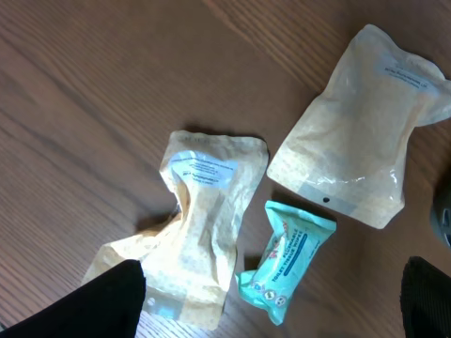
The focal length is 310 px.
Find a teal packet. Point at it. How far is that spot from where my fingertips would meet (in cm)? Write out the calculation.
Where the fingertips would meet: at (251, 277), depth ~ 9.5 cm
Teal packet: at (268, 283), depth ~ 32.4 cm
Ahead = object depth - fingertip depth = 32.4 - 9.5 = 22.9 cm
Right of the fingertips ~ 1.5 cm
Down from the fingertips ~ 8.7 cm
Straight-line distance = sqrt(ahead**2 + right**2 + down**2) = sqrt(22.9**2 + 1.5**2 + 8.7**2) = 24.5 cm
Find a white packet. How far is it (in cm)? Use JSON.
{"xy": [389, 94], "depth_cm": 32.5}
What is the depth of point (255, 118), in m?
0.371
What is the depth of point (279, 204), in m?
0.341
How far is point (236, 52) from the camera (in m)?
0.372
